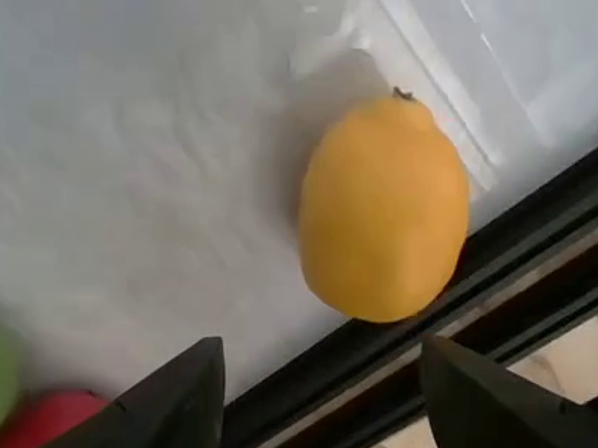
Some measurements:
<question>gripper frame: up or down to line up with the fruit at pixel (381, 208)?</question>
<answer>up</answer>
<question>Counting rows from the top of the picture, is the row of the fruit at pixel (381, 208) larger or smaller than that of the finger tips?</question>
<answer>smaller</answer>
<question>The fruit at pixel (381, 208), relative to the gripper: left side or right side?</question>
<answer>right</answer>
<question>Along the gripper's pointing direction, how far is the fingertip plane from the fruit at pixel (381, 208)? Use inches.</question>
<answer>roughly 1.8 inches</answer>
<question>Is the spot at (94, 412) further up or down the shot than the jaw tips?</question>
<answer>down</answer>
